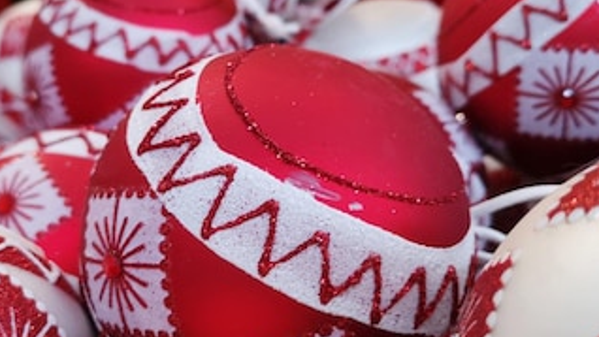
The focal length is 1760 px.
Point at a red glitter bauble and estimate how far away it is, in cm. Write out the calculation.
Position in the image: (277, 234)
Opposite edges: (89, 200), (466, 272)
Size in pixels = sqrt((466 - 89)^2 + (272 - 200)^2) = 384 px
Real size ≈ 7.4 cm
Distance = focal length * real size / size in pixels = 1760 * 7.4 / 384 = 33.9 cm
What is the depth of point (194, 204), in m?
0.335
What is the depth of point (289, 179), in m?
0.331
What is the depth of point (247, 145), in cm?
33.5
